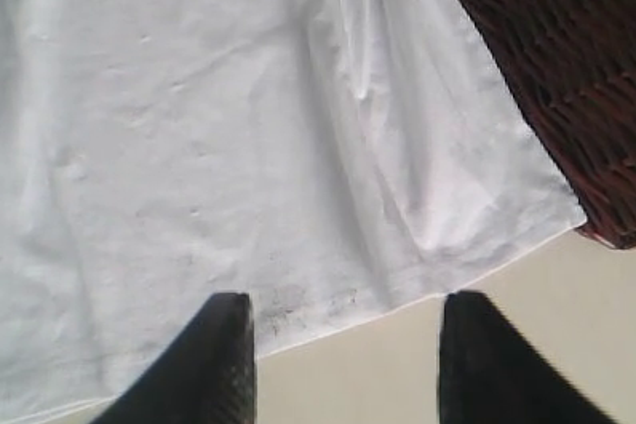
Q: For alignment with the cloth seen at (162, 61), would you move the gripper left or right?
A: That's left.
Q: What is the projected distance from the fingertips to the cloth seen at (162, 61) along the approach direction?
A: It's 335mm.
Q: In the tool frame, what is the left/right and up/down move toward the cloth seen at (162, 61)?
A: Shift 101mm to the left and 46mm down.
